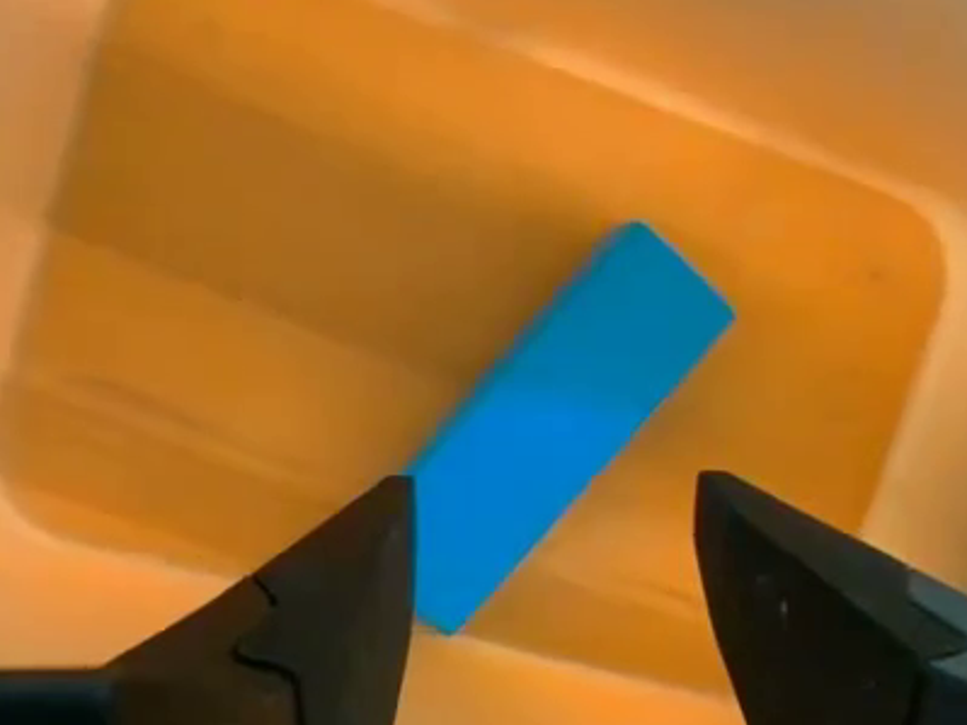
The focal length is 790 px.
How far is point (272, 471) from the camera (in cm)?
14.7
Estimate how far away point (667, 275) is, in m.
0.138
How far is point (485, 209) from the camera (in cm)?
14.7
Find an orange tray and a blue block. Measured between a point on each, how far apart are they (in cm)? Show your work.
Orange tray: pixel (185, 221), depth ≈ 14.0 cm
Blue block: pixel (561, 418), depth ≈ 13.8 cm
Offset in the image plane ≈ 7.5 cm
Depth offset = 14.0 - 13.8 = 0.2 cm
Total distance = sqrt(offset in the image plane^2 + depth offset^2) = sqrt(7.5^2 + 0.2^2) = 7.5 cm
